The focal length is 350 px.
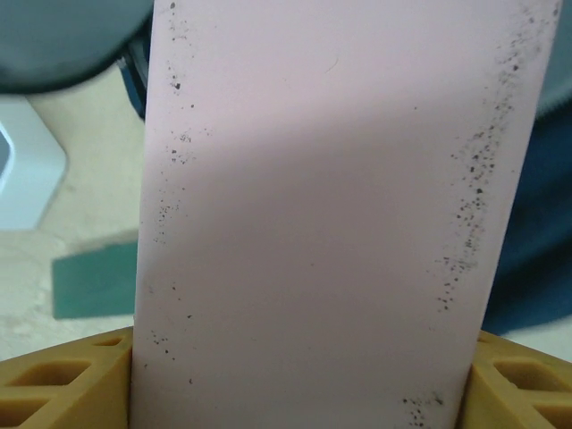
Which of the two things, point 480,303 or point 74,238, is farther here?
point 74,238

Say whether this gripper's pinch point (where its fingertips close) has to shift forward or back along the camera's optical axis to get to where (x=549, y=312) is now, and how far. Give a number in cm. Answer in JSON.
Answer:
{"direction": "forward", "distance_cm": 9.9}

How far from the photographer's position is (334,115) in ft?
0.190

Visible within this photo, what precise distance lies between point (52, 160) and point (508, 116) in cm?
48.5

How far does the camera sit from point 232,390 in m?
0.066

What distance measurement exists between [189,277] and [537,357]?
67mm

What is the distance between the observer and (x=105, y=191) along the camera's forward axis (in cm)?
39.5

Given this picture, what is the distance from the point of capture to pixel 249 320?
0.210 ft

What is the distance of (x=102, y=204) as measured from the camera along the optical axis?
1.304 ft

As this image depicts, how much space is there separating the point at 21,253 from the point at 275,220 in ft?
1.808

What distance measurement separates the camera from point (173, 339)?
6.6cm

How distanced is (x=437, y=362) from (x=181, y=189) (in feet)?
0.179

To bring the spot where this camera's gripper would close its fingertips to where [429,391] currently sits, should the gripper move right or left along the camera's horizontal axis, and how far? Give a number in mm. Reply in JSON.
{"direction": "right", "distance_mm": 26}

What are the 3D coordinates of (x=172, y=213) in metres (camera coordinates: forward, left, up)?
(0.063, 0.020, 0.000)

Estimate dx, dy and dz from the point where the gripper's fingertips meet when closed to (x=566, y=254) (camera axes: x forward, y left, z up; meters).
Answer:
(0.095, -0.152, 0.011)

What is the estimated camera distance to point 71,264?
380mm

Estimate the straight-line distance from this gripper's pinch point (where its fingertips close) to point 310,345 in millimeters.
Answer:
32

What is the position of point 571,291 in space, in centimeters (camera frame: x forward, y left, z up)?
(18.9, -15.6, -4.3)

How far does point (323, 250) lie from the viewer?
2.40 inches

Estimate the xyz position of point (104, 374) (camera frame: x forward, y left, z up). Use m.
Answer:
(0.064, 0.033, -0.030)

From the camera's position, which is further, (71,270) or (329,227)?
(71,270)

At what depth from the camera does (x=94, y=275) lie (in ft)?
1.189

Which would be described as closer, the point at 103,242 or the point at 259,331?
the point at 259,331

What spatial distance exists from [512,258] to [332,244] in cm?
18.7

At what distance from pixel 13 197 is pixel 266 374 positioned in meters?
0.473
